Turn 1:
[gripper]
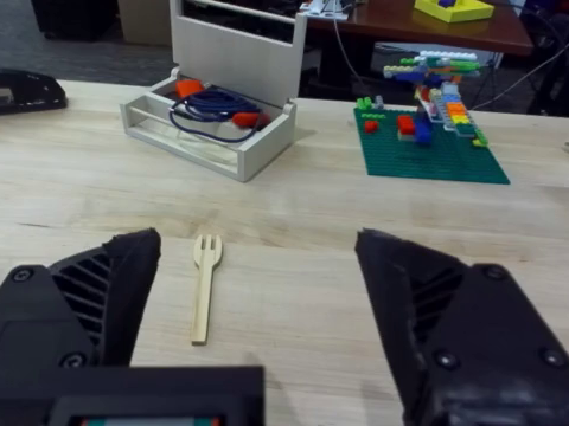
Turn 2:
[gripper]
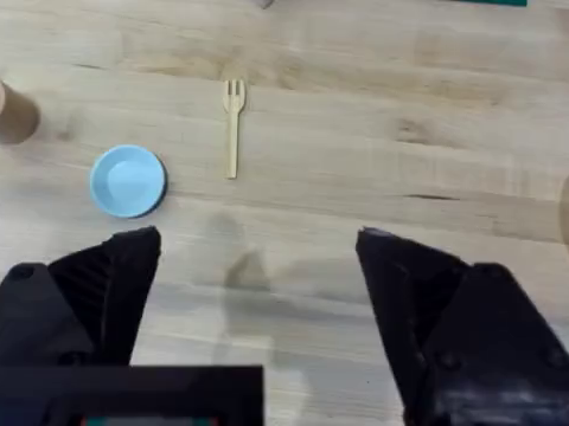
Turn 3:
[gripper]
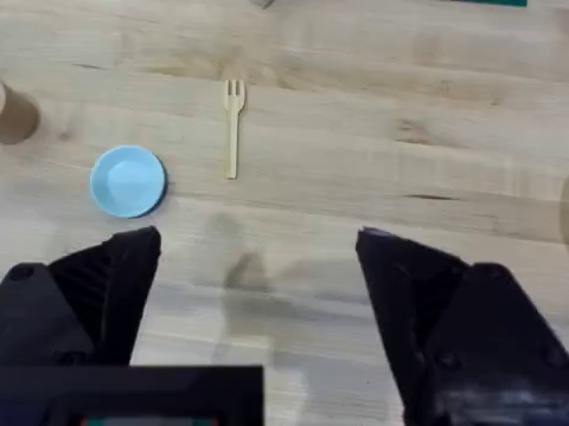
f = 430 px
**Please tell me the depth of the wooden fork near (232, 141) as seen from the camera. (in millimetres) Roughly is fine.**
466

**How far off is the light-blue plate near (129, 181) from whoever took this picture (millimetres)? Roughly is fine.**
453

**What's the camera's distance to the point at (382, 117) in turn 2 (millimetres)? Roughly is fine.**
483

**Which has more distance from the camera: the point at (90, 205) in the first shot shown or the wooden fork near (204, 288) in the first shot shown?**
point at (90, 205) in the first shot shown

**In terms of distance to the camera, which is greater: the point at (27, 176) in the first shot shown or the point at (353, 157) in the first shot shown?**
point at (353, 157) in the first shot shown

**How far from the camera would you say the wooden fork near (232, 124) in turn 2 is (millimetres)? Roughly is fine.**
468

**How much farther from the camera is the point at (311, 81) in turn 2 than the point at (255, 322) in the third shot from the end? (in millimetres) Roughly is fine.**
148

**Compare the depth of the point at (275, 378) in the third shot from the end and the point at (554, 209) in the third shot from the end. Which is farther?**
point at (554, 209) in the third shot from the end

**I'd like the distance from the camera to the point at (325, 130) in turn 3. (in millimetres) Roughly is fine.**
478

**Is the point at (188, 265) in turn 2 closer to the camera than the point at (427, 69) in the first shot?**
yes

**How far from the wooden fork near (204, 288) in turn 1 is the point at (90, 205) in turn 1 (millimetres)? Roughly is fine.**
164

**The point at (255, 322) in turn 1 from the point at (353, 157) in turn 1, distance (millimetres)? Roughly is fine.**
264

